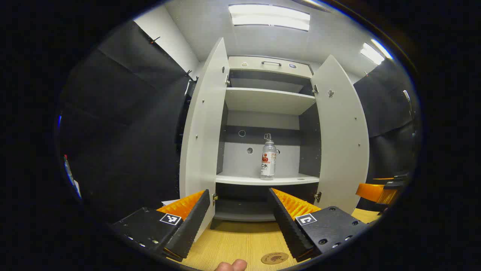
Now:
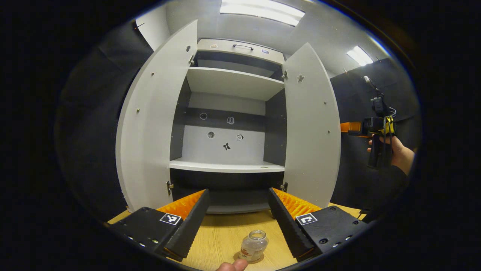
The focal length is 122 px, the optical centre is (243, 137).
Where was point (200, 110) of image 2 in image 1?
[238, 128]
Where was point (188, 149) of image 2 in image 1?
[229, 164]
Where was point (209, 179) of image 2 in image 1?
[249, 192]
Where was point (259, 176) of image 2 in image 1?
[295, 187]
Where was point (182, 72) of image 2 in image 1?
[221, 94]
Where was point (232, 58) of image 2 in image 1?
[263, 75]
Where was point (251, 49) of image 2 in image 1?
[279, 64]
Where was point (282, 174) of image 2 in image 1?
[316, 184]
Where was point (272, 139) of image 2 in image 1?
[307, 153]
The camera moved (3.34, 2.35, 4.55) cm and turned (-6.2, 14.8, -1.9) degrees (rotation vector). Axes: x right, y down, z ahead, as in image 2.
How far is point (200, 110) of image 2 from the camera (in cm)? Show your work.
Match in image 1: (238, 128)
Lens distortion: too large to triangulate
Depth ≈ 62.4 cm
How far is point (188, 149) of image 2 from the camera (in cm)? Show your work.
Match in image 1: (229, 164)
Lens distortion: small
Without the rotation = (229, 164) rotated by (6.2, -14.8, 1.9) degrees = (195, 151)
Parallax in x = 195 − 188 = 7 px, too small to triangulate
Depth ≈ 60.9 cm
